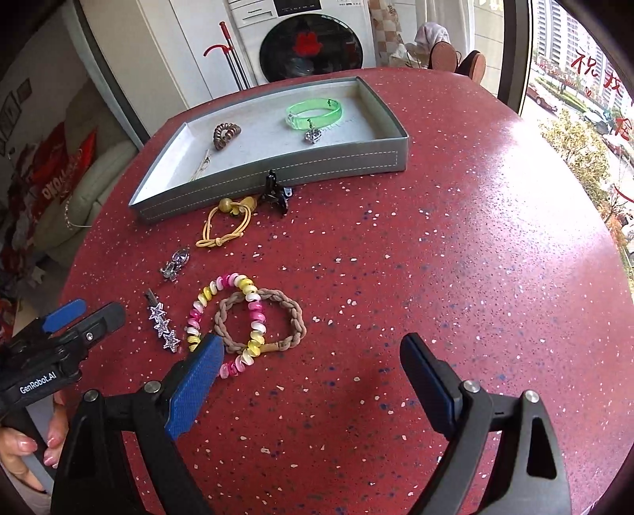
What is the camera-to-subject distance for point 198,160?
0.918ft

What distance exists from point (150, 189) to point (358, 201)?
247 millimetres

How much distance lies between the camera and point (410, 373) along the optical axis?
9.7 centimetres

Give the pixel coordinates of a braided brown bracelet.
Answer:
(297, 321)

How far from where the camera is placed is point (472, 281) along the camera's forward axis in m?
0.137

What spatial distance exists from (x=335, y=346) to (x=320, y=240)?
0.077 m

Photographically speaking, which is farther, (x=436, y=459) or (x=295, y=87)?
(x=295, y=87)

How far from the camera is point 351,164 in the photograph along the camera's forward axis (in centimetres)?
19.1

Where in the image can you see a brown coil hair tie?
(227, 135)

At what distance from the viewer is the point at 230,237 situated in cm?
18.7

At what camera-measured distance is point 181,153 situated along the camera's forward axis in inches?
12.07

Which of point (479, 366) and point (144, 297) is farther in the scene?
point (144, 297)

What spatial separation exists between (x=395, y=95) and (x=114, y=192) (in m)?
0.526

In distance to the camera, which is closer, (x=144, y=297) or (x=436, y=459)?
(x=436, y=459)

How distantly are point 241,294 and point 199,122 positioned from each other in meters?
0.331

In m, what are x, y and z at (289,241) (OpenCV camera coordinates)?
(-0.016, -0.022, 0.182)

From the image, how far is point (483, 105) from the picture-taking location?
0.834 ft

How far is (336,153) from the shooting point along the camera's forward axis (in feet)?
0.595

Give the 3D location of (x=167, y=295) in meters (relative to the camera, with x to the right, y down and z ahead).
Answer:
(-0.122, 0.021, 0.181)

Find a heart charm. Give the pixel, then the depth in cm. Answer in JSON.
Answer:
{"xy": [312, 136], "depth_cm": 23.7}

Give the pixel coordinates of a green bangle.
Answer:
[315, 113]
